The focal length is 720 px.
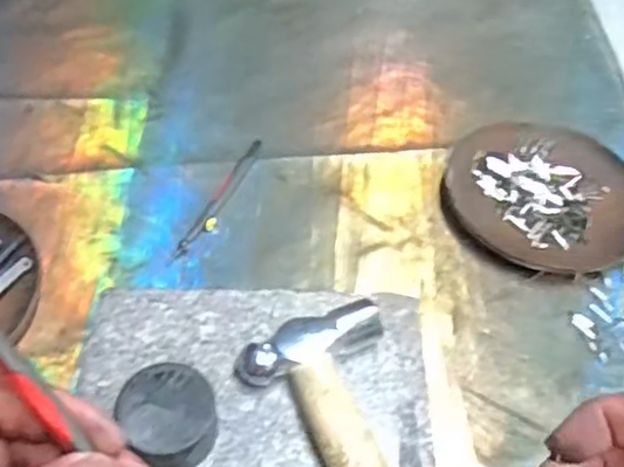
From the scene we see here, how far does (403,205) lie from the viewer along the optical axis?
435mm

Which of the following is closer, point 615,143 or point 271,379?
point 271,379

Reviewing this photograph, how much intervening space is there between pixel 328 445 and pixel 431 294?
0.499 ft

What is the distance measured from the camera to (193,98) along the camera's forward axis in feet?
1.609

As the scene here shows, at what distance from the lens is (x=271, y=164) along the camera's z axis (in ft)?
1.489

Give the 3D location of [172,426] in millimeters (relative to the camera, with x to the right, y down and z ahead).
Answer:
(-51, 71, 263)

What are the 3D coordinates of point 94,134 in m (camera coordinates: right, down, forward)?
(-0.143, -0.065, 0.462)

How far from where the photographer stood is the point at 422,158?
455mm

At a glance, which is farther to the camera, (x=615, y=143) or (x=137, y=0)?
(x=137, y=0)

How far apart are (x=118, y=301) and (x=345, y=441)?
0.395 feet

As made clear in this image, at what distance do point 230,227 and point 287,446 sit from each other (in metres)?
0.170

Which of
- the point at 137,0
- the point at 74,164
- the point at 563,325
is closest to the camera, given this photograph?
the point at 563,325

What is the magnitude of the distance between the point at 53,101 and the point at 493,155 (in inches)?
11.58

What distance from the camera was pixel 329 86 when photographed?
1.661ft

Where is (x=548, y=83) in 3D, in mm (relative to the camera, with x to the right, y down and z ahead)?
(171, -108, 526)

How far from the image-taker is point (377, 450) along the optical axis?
274 millimetres

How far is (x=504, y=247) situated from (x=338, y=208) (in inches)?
3.90

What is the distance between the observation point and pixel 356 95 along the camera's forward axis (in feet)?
1.634

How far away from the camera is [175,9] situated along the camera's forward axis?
0.544 m

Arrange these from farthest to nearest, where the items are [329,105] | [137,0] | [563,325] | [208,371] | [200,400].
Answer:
[137,0]
[329,105]
[563,325]
[208,371]
[200,400]

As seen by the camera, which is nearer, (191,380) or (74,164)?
(191,380)

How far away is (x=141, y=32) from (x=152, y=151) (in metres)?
0.120

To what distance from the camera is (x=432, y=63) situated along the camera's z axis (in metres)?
0.523
